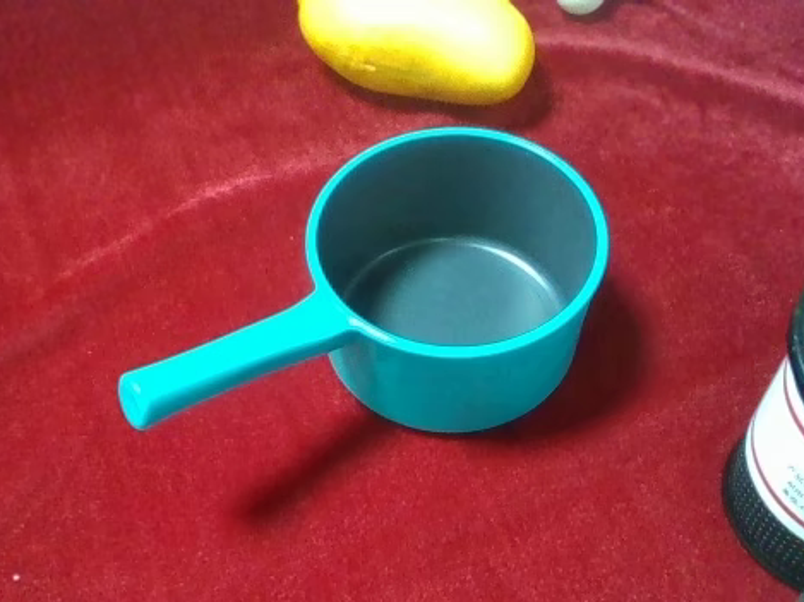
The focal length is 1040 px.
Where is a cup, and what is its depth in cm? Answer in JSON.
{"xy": [803, 465], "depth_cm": 33.9}
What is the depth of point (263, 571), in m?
0.395
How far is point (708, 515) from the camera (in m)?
0.397
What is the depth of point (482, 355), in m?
0.368
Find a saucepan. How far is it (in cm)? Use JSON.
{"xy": [460, 283], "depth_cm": 45.4}
